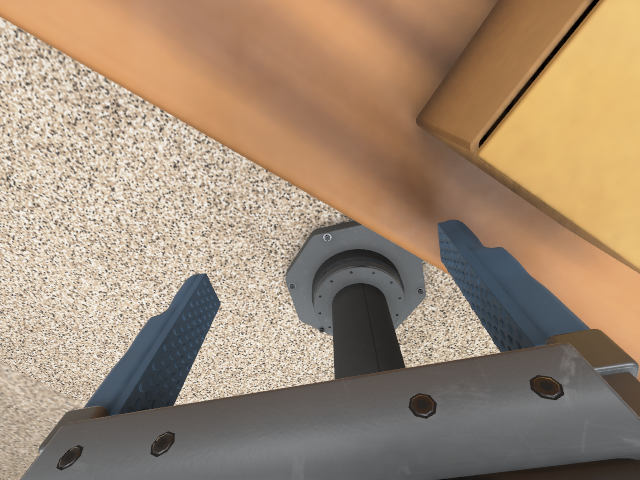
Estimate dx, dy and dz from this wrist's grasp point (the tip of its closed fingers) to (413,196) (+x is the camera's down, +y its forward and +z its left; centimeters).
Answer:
(-3.4, 0.3, -4.5)

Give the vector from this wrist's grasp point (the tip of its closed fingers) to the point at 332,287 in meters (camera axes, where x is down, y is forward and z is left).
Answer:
(0.130, 0.804, -0.037)

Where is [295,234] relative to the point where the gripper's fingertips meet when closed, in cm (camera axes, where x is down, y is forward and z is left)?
(-3.0, 88.1, 8.0)

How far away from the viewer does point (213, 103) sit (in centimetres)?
13.9

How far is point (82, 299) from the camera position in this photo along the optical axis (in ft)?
3.810

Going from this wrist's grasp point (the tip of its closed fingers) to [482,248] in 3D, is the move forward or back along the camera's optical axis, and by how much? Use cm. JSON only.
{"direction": "back", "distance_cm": 3.9}

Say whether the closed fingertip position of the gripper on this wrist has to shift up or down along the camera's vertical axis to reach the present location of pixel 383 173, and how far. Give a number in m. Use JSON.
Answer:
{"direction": "up", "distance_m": 0.044}

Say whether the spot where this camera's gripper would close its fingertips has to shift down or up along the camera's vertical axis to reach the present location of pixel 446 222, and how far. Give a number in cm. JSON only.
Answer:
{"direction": "up", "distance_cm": 2.0}

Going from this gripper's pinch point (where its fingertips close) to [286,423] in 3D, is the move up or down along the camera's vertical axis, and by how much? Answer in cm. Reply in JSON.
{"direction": "down", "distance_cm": 2.2}

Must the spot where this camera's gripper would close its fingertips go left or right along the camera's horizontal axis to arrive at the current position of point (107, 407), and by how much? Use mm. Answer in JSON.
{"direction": "left", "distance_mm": 62}

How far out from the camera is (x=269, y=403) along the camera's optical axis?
0.065 m

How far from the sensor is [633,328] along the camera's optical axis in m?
0.194

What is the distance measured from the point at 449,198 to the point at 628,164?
74mm

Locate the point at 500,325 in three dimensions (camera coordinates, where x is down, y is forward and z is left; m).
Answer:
(0.025, 0.093, -0.052)

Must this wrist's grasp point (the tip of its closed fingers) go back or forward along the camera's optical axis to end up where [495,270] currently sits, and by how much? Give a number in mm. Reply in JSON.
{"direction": "back", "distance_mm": 51}

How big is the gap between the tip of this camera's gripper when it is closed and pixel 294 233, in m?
0.884

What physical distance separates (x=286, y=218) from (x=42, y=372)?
1266mm

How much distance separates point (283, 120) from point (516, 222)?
12.6 centimetres

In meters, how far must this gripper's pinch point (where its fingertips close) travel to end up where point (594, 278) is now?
0.154

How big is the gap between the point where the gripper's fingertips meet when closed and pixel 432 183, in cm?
6.7
